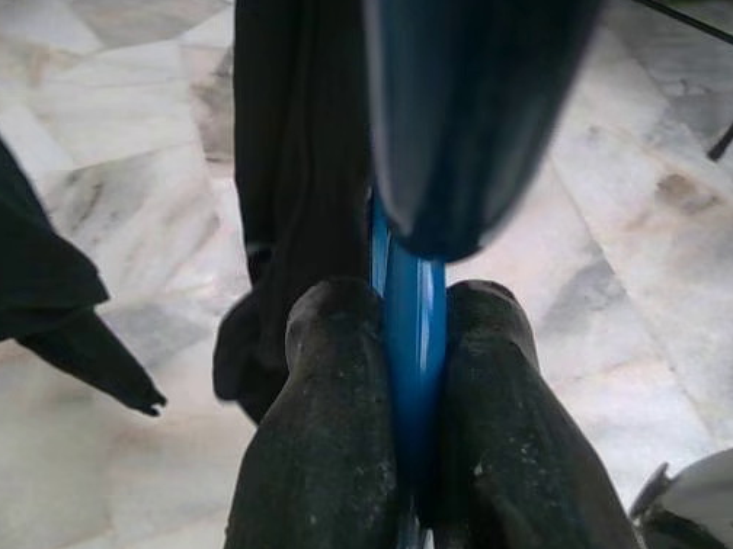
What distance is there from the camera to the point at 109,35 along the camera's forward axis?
1114mm

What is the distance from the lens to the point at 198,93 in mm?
1071

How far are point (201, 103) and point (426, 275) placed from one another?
1079 mm

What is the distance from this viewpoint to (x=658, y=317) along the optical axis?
0.93 metres

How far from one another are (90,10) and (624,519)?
52.73 inches

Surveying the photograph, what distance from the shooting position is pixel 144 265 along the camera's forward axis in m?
0.91

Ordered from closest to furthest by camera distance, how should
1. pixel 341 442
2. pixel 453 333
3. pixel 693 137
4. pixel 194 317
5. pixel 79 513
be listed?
pixel 341 442 → pixel 453 333 → pixel 79 513 → pixel 194 317 → pixel 693 137

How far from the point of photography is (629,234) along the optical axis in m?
1.01

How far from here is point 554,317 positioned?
3.024 feet

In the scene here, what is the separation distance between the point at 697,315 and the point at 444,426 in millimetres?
1012

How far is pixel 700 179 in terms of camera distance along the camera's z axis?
1.07 metres

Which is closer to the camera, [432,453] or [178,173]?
[432,453]

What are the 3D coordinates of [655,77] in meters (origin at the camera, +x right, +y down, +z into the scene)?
(0.592, -0.404, 1.205)

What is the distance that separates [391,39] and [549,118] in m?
0.02

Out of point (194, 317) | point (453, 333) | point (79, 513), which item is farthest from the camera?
point (194, 317)

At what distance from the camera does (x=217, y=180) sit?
3.258 feet

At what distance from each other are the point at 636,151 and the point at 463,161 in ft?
3.81

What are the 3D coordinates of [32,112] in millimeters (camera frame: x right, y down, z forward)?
(-596, -290, 1022)

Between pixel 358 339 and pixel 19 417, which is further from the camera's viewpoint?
pixel 19 417

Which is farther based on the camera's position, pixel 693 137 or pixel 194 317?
pixel 693 137

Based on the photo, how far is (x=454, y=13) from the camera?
0.06 m

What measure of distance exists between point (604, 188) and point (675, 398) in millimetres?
395

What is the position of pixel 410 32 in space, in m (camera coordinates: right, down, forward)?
(0.005, -0.028, 0.069)
